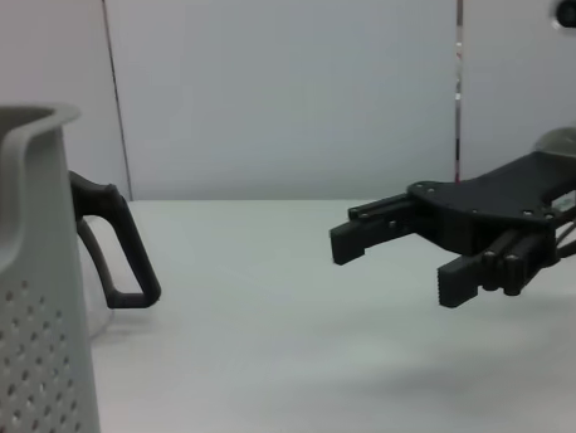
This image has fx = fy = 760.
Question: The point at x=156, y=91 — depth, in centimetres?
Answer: 89.8 centimetres, roughly.

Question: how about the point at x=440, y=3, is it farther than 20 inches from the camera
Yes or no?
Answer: Yes

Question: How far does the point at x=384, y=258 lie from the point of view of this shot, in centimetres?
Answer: It's 67.2 centimetres away.

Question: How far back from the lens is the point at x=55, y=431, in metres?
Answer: The camera is 0.293 metres from the point at x=55, y=431.

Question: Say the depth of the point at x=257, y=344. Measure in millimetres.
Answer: Estimated at 529 millimetres.

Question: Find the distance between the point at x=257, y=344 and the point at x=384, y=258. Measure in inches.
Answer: The distance is about 7.3 inches.

